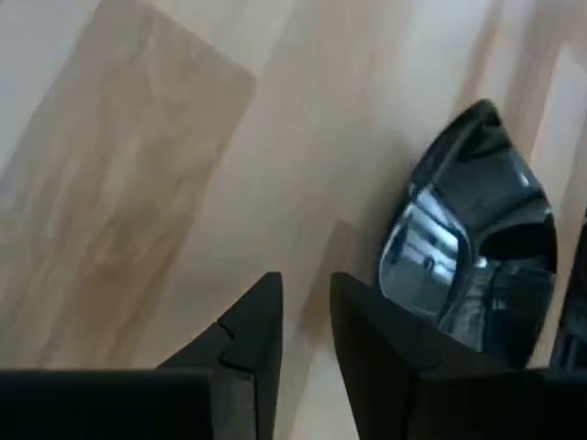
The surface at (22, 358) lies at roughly 0.088 m from the camera.
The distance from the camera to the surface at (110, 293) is 0.098 m.
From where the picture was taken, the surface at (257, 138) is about 0.119 m away.
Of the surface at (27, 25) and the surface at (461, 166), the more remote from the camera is the surface at (461, 166).
